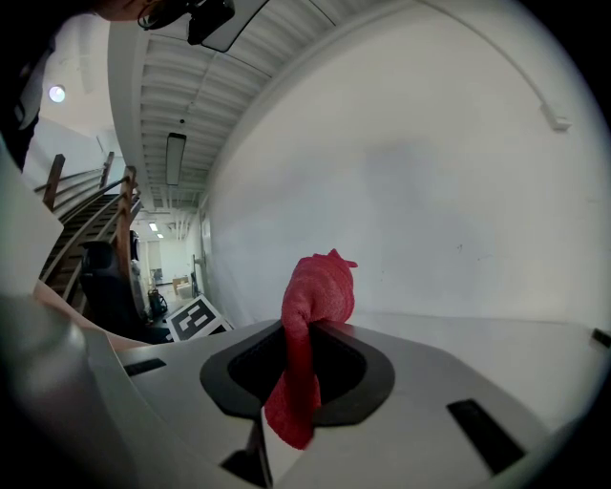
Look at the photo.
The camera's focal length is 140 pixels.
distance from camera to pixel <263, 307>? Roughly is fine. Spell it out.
Ninety-nine centimetres

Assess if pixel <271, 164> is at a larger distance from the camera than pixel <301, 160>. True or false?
True

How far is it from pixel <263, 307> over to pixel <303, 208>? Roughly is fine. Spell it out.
Seventy-six centimetres

